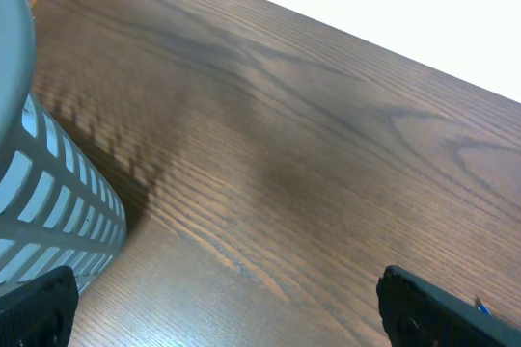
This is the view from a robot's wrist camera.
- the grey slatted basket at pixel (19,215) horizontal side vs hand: Left
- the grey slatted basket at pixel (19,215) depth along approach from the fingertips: 5.5 centimeters
